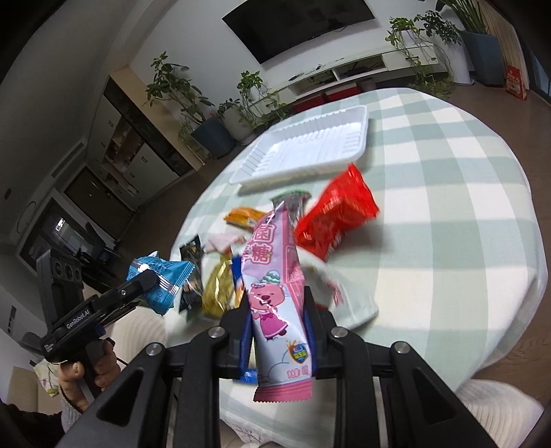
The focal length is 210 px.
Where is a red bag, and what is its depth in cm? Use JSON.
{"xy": [345, 206], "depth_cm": 17.4}
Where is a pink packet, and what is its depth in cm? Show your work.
Position in the image: (270, 268)
Endpoints: (250, 305), (303, 300)
Size in the image = sqrt((303 - 250)^2 + (305 - 300)^2) = 53 px
Physical size ≈ 2.5 cm
Distance = focal length * physical size / size in the image = 210 * 2.5 / 53 = 9.9 cm
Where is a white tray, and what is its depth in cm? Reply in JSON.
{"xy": [322, 143], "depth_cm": 37.4}
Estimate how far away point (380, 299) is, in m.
0.159
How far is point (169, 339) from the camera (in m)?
0.270
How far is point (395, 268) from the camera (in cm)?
16.6
